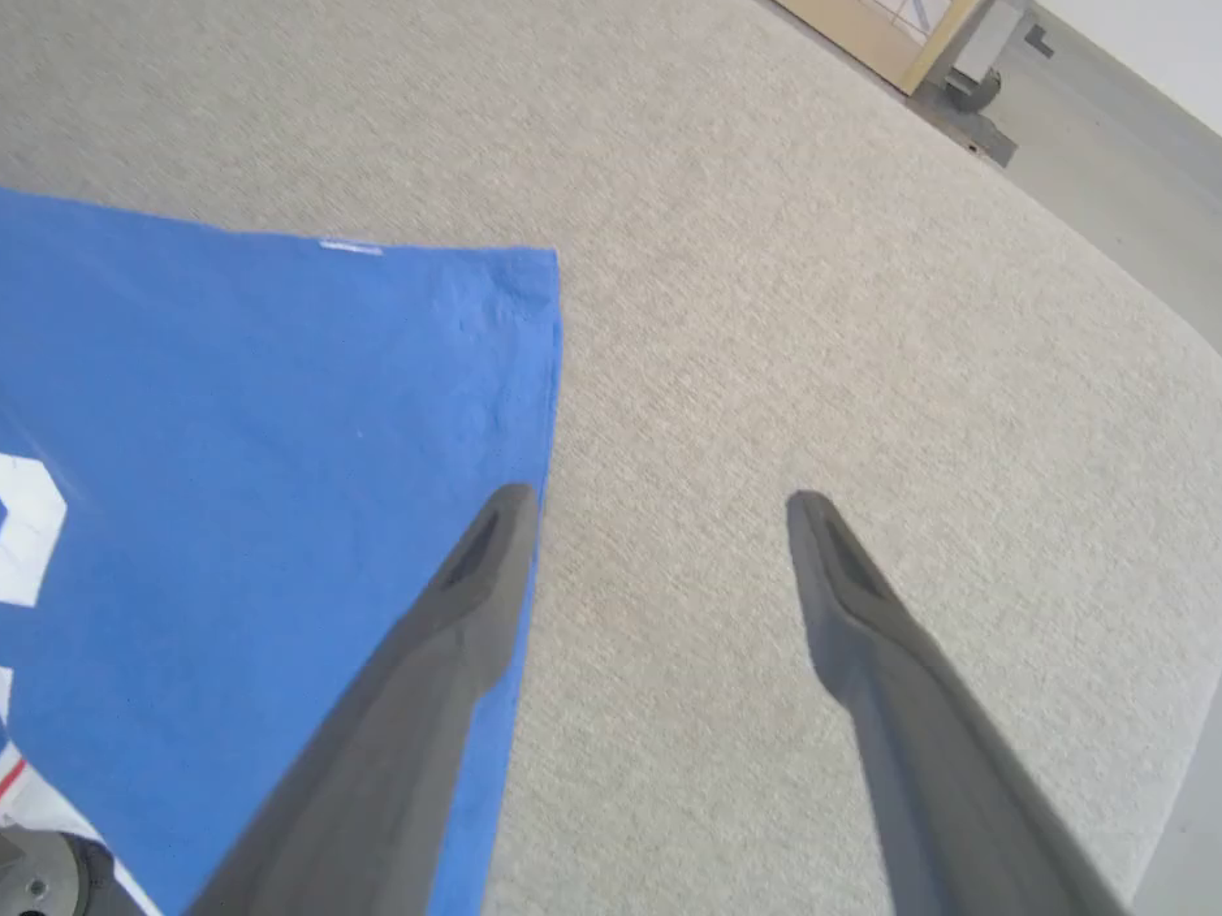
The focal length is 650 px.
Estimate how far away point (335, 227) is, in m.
0.273
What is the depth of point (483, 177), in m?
0.290
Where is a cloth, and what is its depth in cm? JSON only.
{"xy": [171, 426], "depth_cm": 24.3}
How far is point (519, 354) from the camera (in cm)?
27.0
